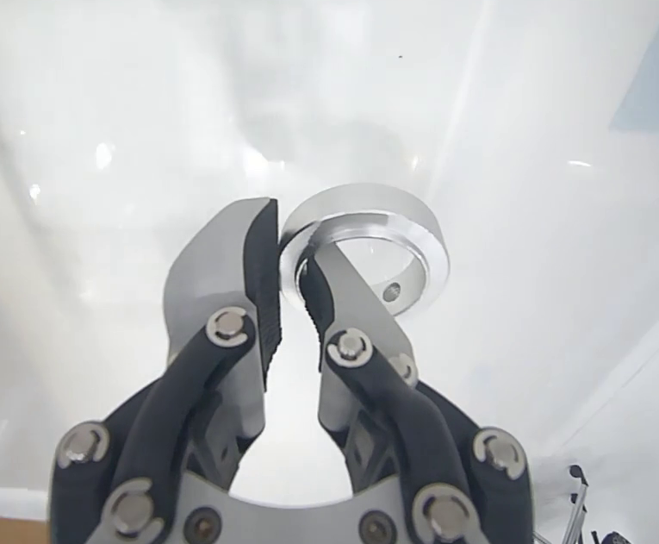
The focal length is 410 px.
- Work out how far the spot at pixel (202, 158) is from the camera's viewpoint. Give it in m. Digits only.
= 0.157
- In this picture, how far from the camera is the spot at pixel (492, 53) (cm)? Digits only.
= 13.8
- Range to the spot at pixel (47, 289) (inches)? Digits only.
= 7.9
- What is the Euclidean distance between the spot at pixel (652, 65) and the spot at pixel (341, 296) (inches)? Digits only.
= 5.6
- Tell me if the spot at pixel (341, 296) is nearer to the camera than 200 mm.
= yes
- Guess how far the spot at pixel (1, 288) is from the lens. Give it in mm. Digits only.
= 200
